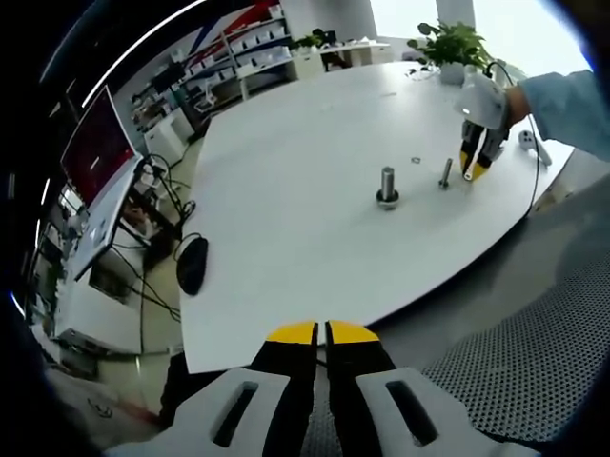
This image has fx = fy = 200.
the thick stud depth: 274 millimetres.
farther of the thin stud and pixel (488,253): The thin stud.
